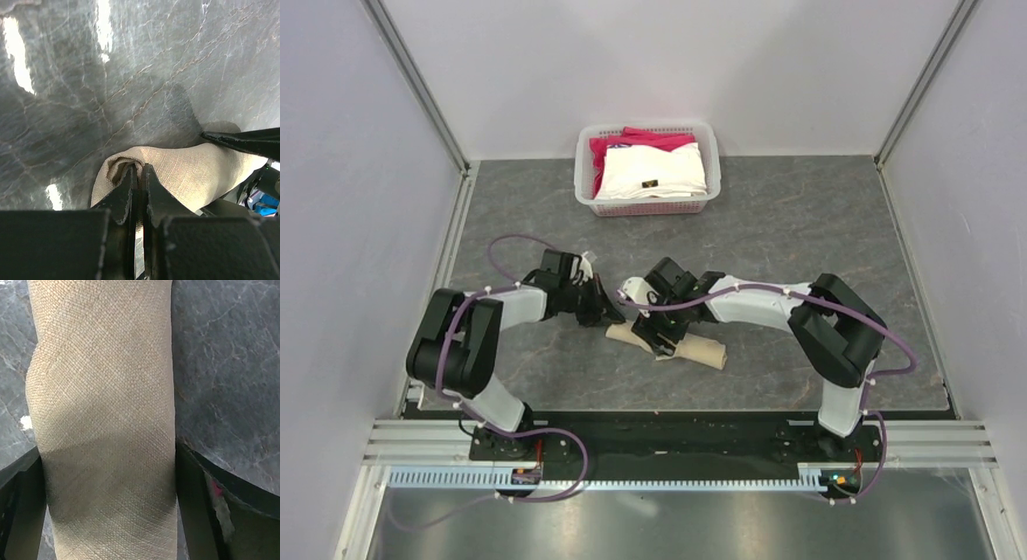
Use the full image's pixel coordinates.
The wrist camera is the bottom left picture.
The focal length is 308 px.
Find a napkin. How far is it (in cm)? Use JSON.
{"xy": [102, 375], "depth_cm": 11.3}
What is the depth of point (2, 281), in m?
0.14
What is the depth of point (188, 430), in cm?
14.8
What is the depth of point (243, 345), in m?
0.13
